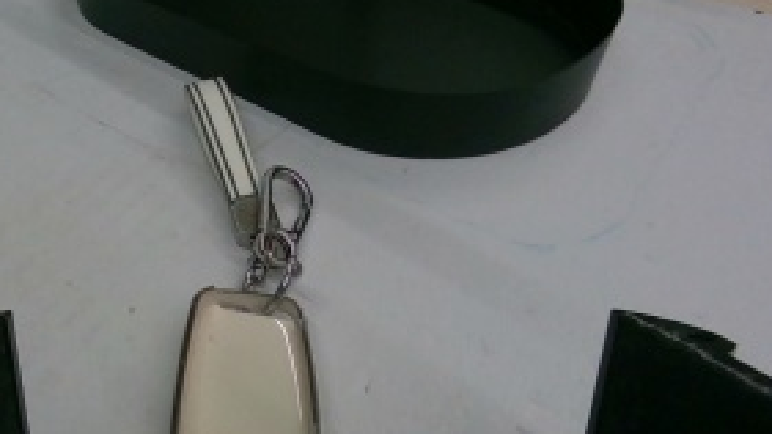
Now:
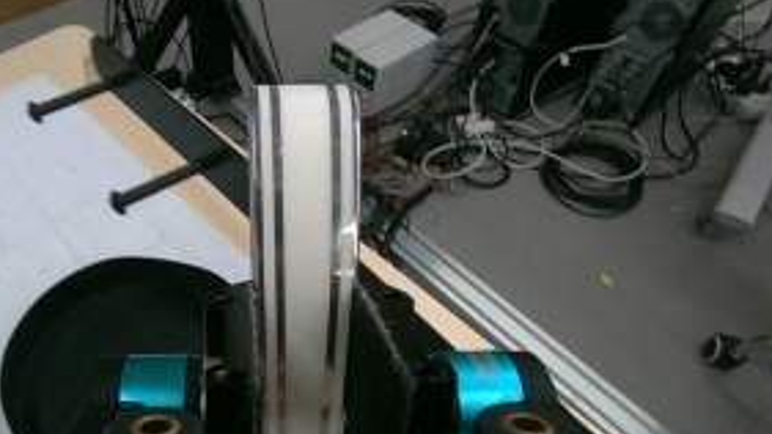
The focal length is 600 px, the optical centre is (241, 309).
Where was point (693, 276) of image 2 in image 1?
hidden
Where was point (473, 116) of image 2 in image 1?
hidden
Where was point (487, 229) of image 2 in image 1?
hidden
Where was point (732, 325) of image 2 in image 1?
hidden
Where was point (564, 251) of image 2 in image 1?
hidden
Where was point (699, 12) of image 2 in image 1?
out of view
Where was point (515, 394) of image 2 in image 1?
on the gripper
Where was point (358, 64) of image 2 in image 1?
out of view
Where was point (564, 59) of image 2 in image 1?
out of view
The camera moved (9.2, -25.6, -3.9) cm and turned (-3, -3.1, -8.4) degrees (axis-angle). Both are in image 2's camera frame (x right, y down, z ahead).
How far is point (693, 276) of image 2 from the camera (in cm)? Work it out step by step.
In image 1: hidden, so can't triangulate
Depth: about 116.5 cm
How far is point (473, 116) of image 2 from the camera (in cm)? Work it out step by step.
In image 1: hidden, so can't triangulate
Depth: about 141.1 cm
